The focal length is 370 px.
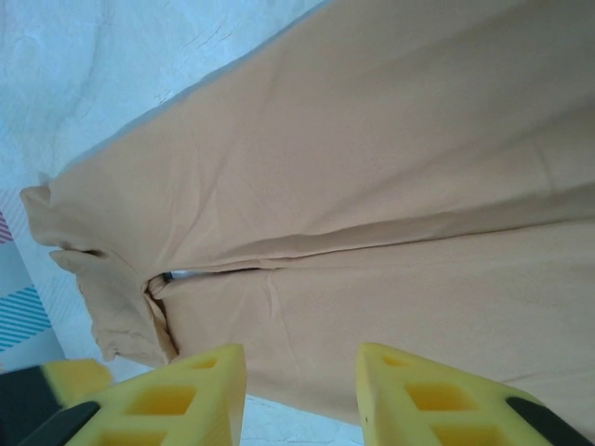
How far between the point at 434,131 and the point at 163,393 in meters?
0.128

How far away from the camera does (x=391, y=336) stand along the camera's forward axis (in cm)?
18.7

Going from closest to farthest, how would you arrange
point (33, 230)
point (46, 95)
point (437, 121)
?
point (437, 121) < point (46, 95) < point (33, 230)

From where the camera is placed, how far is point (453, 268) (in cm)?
15.6

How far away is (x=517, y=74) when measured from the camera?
0.120 m

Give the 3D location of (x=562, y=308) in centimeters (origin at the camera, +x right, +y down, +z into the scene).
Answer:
(10.1, 3.2, 13.5)

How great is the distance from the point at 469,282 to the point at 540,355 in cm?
3.8

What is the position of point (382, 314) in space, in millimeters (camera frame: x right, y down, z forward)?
(46, 46, 186)

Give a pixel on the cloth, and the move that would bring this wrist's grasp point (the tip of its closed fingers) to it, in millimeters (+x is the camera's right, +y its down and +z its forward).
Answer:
(390, 186), offset (41, -52, 68)

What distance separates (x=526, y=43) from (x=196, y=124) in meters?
0.172

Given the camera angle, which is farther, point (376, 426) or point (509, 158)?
point (509, 158)

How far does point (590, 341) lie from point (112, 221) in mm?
337

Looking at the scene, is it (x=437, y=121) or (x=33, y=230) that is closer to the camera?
(x=437, y=121)

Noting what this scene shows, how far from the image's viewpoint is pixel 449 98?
0.441ft

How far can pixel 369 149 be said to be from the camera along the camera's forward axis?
0.526 feet

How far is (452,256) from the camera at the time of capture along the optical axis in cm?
15.4

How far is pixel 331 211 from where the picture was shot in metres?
0.184

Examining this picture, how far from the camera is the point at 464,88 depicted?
131 mm
